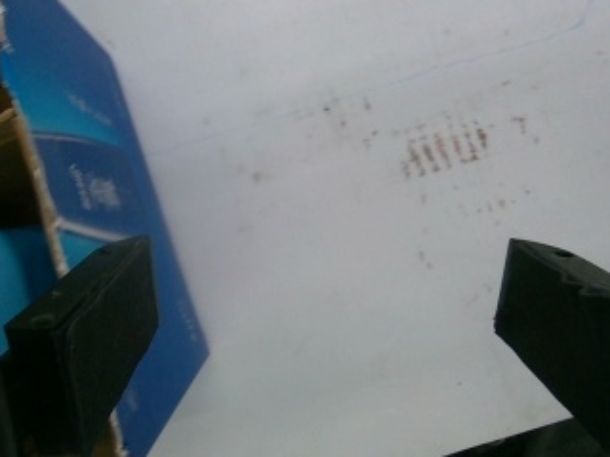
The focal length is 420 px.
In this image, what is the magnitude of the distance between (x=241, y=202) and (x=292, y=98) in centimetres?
9.1

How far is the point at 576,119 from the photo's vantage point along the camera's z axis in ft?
1.111

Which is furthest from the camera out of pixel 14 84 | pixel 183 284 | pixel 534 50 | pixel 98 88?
pixel 534 50

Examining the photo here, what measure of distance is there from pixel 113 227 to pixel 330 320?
0.183 meters

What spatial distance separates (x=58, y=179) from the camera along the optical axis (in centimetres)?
17.0

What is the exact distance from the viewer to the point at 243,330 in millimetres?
325

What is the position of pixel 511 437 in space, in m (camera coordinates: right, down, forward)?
(0.174, 0.176, 0.354)

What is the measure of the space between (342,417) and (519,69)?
1.020 ft

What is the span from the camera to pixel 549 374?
8.3 cm

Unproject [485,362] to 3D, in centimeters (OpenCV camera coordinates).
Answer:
(14.4, 10.8, 33.8)

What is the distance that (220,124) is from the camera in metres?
0.320

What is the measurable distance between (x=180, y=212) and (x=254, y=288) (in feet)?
0.274

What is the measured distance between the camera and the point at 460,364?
0.336 meters

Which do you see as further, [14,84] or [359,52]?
[359,52]

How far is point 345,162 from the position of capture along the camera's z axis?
32.7 centimetres

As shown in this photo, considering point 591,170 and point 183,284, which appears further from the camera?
point 591,170

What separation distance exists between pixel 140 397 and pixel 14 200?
0.571 feet

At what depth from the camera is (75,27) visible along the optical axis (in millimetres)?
248

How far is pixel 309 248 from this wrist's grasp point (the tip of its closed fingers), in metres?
0.213

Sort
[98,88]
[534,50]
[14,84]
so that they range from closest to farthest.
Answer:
[14,84]
[98,88]
[534,50]

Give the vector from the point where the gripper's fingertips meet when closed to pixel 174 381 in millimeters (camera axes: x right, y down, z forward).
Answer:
(-79, 80, 118)

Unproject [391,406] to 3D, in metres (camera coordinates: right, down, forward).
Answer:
(0.069, 0.142, 0.333)

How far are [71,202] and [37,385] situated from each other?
0.135m

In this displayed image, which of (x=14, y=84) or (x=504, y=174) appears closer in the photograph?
(x=14, y=84)

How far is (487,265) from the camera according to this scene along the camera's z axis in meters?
0.336

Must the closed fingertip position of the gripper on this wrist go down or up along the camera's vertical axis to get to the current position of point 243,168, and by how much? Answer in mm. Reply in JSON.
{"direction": "up", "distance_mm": 55}

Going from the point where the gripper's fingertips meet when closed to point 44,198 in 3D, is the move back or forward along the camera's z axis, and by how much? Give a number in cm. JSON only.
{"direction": "forward", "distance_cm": 4.2}
